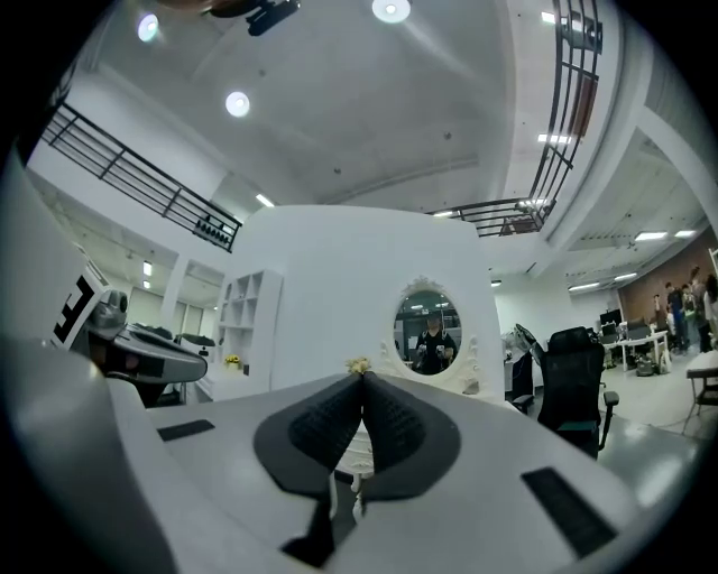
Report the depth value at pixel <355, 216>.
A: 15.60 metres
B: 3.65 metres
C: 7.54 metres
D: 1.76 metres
D
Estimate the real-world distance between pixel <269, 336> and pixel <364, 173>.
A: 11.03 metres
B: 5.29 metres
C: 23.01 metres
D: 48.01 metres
B
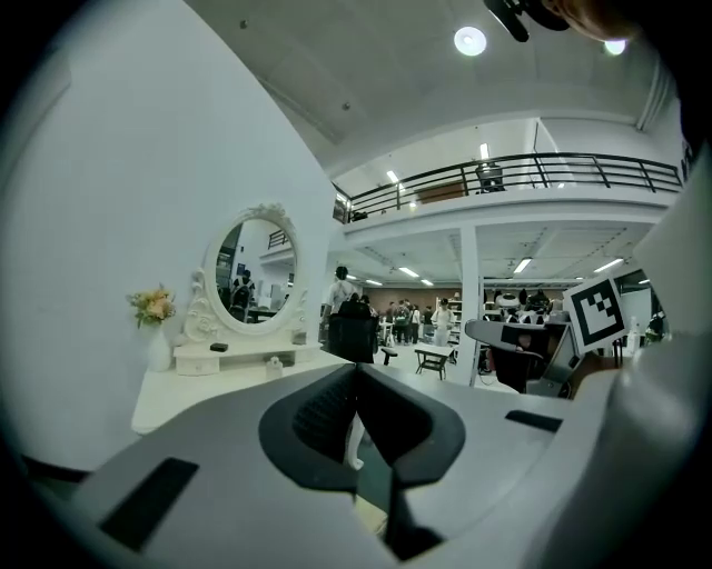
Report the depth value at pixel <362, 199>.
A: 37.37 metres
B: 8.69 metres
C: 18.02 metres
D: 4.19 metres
D
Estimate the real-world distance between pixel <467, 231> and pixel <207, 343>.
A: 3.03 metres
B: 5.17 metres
A
